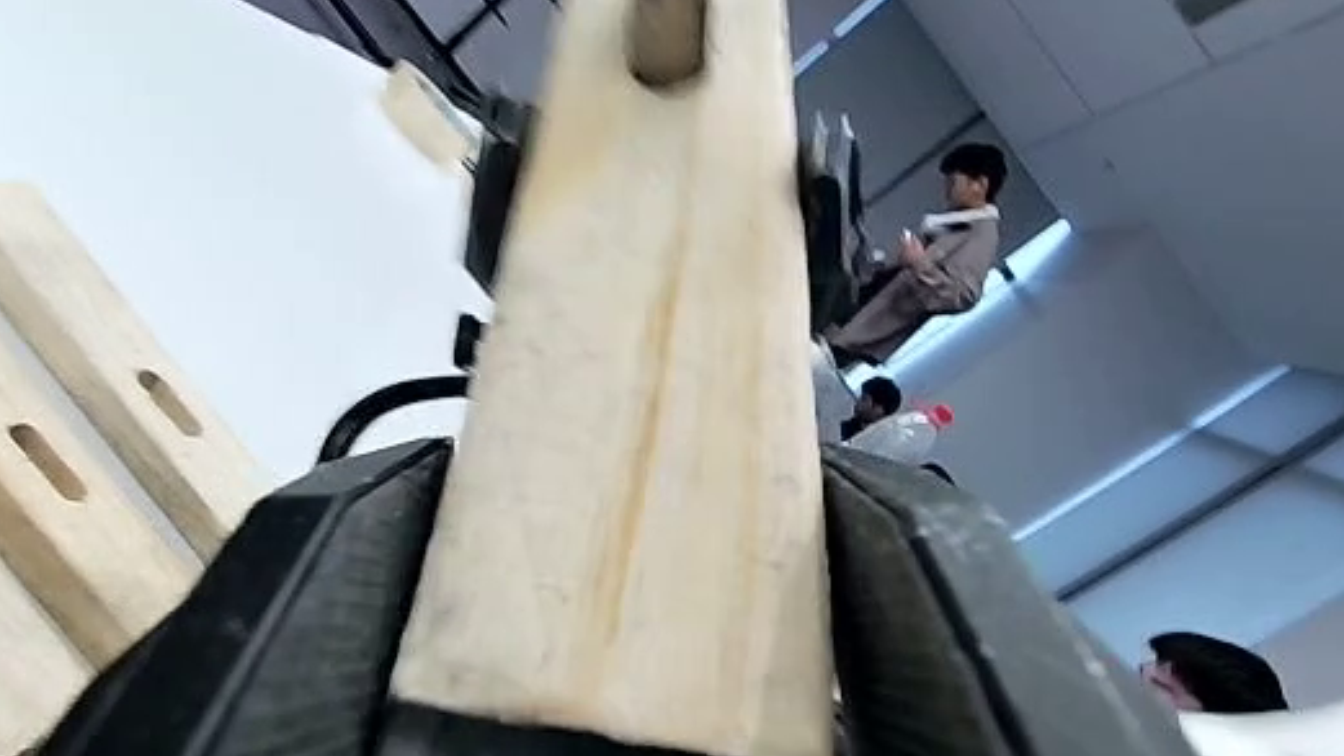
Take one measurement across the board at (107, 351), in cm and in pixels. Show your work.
Actual size ≈ 3.7 cm
Edges: (65, 386), (143, 323)
Size in the image = sqrt((143 - 65)^2 + (386 - 323)^2) = 100 px
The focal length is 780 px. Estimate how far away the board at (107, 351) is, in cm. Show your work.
Depth = focal length * actual size / size in the image = 780 * 3.7 / 100 = 28.9 cm
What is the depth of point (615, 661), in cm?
7.2
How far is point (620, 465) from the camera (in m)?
0.083
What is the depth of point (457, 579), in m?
0.076
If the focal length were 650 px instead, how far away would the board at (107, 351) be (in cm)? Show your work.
Depth = focal length * actual size / size in the image = 650 * 3.7 / 100 = 24.1 cm
